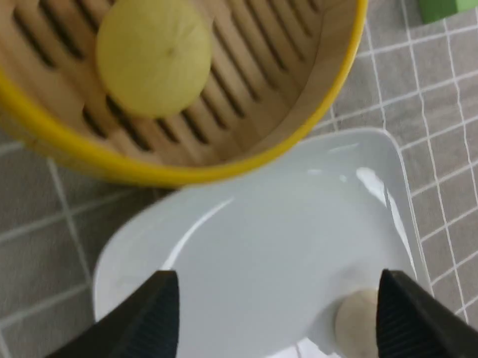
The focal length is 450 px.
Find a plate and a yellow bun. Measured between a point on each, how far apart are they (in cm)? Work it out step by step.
Plate: pixel (276, 239), depth ≈ 30.1 cm
Yellow bun: pixel (154, 35), depth ≈ 21.7 cm
Offset across the image ≈ 12.5 cm
Depth offset = 30.1 - 21.7 = 8.4 cm
Total distance = √(offset across the image² + depth offset²) = √(12.5² + 8.4²) = 15.1 cm
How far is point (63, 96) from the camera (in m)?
0.211
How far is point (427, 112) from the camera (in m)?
0.417
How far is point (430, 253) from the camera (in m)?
0.409
